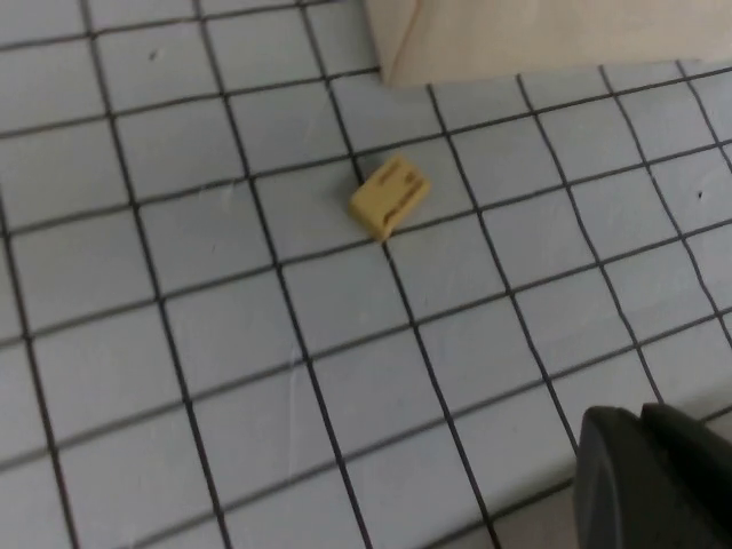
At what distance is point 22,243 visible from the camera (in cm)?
28.4

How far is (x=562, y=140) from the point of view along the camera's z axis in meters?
0.36

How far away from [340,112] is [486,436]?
0.17m

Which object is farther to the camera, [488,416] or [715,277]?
[715,277]

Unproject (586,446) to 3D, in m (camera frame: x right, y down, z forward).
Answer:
(0.035, 0.026, 0.109)

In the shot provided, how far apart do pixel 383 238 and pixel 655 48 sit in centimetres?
19.0

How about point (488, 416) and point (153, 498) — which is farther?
point (488, 416)

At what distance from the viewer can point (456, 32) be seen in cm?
31.4

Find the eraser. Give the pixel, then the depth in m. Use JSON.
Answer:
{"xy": [389, 195], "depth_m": 0.316}

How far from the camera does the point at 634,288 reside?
0.34m

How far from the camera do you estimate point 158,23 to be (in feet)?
1.09

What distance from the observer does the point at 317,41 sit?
34.6 cm

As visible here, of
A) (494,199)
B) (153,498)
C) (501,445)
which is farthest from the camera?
(494,199)

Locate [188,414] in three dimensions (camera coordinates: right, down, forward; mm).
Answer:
(-69, 52, 275)

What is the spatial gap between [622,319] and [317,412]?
0.514 ft

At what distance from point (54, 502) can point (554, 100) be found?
30.0 cm

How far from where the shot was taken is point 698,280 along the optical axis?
1.154 feet

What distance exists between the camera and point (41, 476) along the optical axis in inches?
10.13
